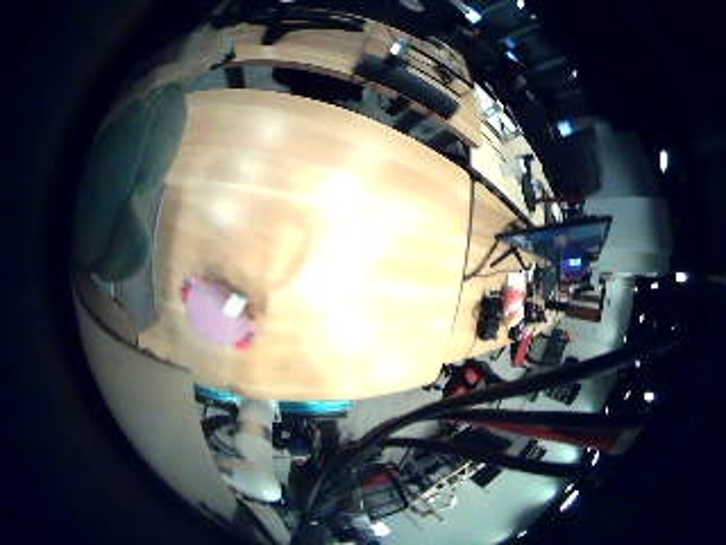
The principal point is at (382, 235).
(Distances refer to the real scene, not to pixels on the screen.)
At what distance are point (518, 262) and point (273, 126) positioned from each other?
47.64 inches

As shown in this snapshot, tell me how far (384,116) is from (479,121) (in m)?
0.864

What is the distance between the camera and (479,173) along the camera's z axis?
0.637 metres

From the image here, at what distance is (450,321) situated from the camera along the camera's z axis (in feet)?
1.633

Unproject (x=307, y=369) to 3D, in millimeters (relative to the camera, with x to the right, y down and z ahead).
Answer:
(-166, 279, 323)

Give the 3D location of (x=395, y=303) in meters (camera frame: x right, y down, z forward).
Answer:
(0.042, 0.137, 0.415)

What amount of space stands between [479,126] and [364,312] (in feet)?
2.474

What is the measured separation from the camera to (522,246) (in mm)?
544

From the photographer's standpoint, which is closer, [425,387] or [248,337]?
[248,337]

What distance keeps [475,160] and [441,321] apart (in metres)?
0.662

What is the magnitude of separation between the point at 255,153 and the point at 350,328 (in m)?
0.443

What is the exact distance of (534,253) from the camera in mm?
654

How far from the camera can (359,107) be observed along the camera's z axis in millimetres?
1019

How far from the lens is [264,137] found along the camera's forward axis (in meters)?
0.284

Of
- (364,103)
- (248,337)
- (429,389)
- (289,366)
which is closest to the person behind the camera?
(248,337)

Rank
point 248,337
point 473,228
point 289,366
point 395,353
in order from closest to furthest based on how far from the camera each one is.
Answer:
point 248,337 → point 289,366 → point 395,353 → point 473,228

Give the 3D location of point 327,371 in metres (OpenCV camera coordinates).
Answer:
(-0.123, 0.294, 0.342)

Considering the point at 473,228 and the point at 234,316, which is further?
the point at 473,228

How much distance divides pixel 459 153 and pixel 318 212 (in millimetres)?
1743

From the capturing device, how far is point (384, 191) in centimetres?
40.2

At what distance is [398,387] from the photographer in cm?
42.2

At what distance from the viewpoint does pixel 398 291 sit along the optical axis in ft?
1.371

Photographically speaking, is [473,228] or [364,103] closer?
[473,228]
